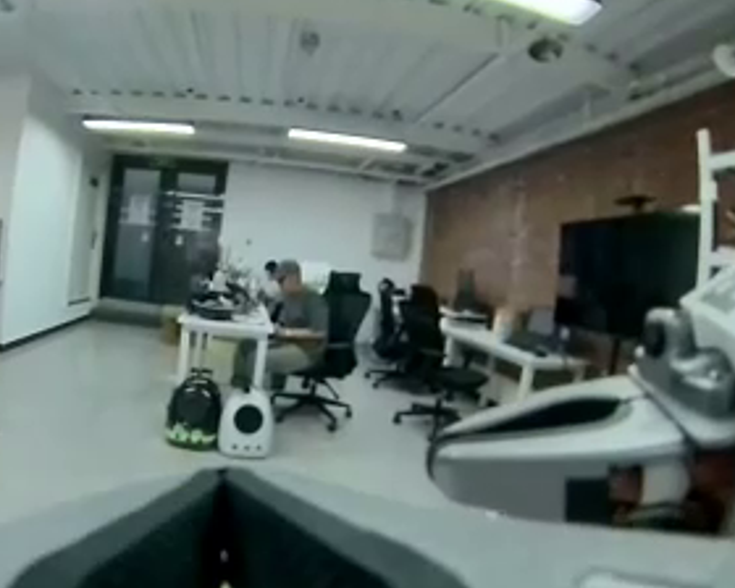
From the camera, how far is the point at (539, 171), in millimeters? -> 3828
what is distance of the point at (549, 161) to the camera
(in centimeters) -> 369.2
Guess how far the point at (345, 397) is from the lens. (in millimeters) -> 3570
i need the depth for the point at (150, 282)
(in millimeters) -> 4462
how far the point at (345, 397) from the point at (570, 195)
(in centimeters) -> 256.8
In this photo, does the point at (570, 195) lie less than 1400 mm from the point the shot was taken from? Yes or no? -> no
